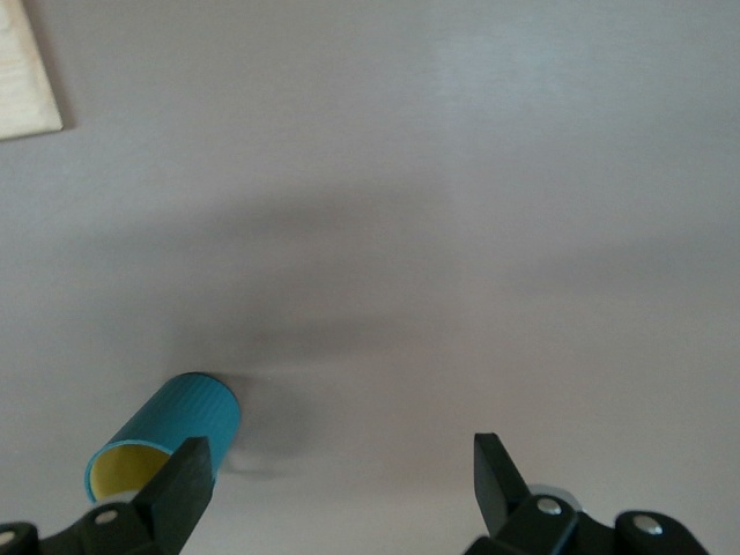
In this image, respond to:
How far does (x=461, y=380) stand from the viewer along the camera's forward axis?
1.229 feet

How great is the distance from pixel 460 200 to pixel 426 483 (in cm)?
25.6

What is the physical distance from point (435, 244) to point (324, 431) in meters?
0.192

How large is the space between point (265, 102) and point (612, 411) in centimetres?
37.2

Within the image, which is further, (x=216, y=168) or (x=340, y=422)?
(x=340, y=422)

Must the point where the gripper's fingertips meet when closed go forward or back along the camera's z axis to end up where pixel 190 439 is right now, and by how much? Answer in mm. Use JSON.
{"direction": "back", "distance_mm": 20}

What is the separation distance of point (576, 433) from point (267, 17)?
0.407 metres

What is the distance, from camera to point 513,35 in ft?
0.984

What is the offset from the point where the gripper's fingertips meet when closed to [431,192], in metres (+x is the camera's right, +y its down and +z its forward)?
(0.055, -0.124, 0.168)

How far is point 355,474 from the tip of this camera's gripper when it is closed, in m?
0.270

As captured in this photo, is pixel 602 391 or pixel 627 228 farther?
pixel 602 391

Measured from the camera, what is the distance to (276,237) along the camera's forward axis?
347 mm

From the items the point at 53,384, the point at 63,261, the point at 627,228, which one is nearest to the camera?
the point at 627,228

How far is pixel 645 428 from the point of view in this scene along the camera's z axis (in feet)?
1.247

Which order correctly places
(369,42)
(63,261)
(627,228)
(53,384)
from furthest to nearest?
1. (53,384)
2. (63,261)
3. (627,228)
4. (369,42)

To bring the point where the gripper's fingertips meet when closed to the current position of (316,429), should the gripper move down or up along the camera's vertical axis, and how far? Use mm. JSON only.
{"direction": "down", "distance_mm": 73}

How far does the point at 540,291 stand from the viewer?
35.0 cm

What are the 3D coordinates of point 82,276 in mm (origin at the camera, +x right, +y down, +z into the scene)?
(-238, -2, 364)

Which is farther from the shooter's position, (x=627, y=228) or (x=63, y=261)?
(x=63, y=261)

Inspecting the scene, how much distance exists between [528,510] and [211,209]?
0.309 meters

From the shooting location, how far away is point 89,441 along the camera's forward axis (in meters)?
0.409

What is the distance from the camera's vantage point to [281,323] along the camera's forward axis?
0.367 m

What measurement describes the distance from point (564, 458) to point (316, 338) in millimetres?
243

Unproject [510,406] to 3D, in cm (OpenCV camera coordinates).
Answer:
(11.7, 10.8, 37.9)

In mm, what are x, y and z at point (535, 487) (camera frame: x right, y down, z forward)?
(147, 188, 401)

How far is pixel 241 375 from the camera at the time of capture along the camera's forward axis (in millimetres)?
383

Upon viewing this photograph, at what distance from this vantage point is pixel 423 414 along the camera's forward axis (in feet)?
1.264
